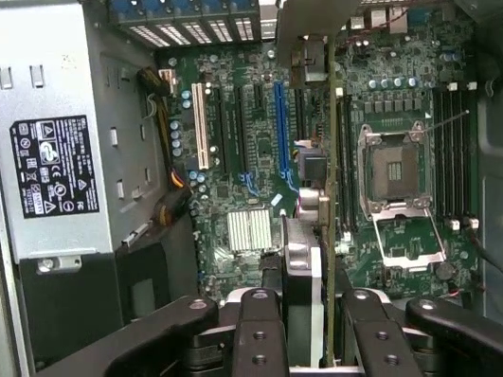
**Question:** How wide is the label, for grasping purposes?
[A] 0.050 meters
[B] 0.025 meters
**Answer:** [A]

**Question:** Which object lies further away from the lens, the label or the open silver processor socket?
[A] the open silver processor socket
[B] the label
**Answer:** [A]

